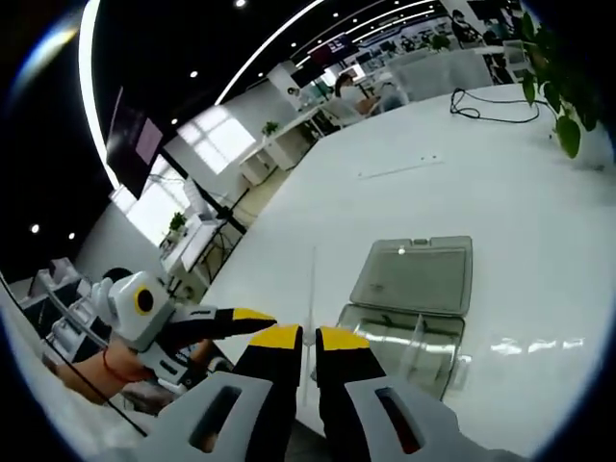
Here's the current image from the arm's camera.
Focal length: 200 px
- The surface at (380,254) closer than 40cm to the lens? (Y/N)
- Y
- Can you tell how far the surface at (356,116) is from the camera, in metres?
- 1.801m
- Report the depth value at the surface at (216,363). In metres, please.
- 0.645m
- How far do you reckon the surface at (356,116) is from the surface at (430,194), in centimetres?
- 186.0cm
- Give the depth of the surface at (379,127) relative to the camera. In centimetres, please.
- 76.1cm
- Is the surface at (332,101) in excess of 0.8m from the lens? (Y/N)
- Y
